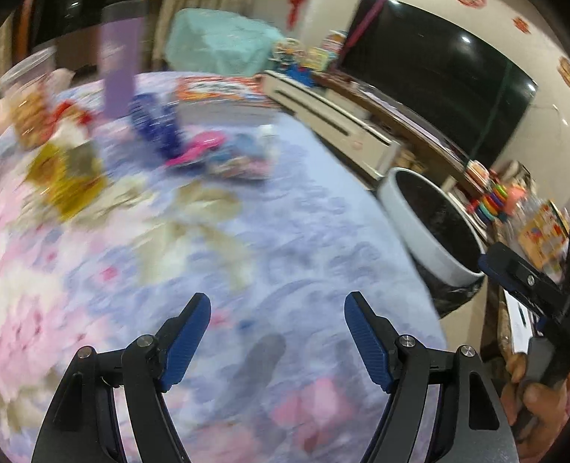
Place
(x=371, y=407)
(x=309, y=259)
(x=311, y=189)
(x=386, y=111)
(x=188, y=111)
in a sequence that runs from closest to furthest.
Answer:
1. (x=371, y=407)
2. (x=309, y=259)
3. (x=311, y=189)
4. (x=188, y=111)
5. (x=386, y=111)

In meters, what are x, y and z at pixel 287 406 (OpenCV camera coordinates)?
(0.003, 0.105, 0.109)

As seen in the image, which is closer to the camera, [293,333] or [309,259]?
[293,333]

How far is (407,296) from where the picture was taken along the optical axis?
187mm

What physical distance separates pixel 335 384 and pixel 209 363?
0.271 ft

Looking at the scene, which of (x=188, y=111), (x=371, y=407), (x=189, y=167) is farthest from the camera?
(x=188, y=111)

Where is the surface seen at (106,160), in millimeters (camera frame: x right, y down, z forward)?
(-198, -81, 190)

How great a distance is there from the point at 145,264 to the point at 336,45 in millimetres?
1890

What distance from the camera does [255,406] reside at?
0.104 meters

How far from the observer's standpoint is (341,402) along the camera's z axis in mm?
117

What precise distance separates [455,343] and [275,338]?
1.938ft

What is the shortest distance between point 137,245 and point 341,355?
166 mm

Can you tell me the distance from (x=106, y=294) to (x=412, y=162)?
4.385 feet

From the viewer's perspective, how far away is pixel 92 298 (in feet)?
0.358

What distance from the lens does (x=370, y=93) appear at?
3.799ft

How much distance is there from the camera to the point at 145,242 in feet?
0.485

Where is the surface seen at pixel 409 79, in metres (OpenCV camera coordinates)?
(0.728, -0.877, 0.960)

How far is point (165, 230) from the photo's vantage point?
159 mm

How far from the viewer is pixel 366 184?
4.160 ft

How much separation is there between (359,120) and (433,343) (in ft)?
4.176

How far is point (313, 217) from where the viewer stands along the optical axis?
0.214 m

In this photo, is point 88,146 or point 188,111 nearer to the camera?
point 88,146

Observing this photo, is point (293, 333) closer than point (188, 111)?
Yes
